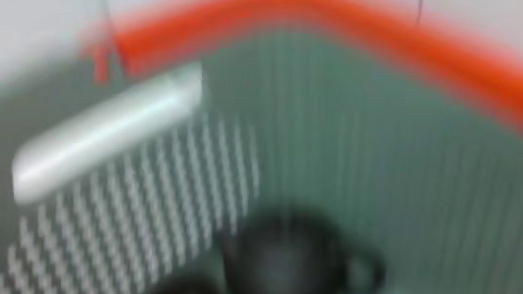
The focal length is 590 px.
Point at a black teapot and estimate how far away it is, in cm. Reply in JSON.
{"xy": [288, 260], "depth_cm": 40.0}
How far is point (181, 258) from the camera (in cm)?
39.1
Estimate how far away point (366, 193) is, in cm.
38.3
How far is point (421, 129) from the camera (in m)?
0.33
